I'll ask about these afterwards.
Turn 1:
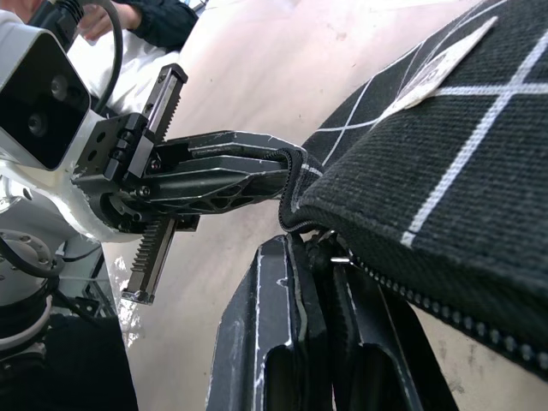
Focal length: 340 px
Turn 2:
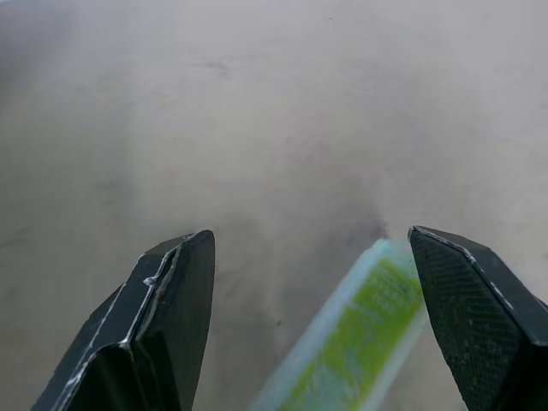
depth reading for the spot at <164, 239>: 4 inches
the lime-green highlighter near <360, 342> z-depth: 4 inches
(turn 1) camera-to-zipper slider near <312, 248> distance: 3 inches
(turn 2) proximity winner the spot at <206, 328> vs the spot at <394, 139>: the spot at <206, 328>
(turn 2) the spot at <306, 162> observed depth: 5 inches
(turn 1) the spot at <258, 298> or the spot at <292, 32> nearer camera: the spot at <258, 298>
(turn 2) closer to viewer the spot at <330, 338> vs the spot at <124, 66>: the spot at <330, 338>
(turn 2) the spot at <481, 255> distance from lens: 3 inches
